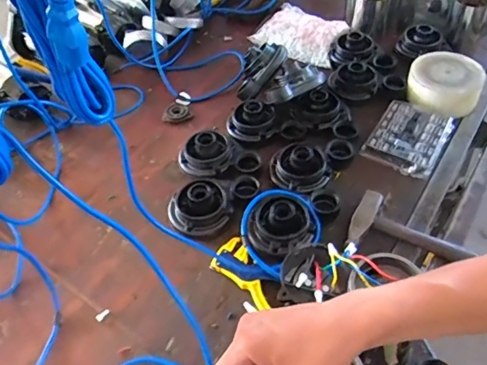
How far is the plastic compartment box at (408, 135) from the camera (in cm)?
92.3
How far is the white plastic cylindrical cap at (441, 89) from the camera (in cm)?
99.3
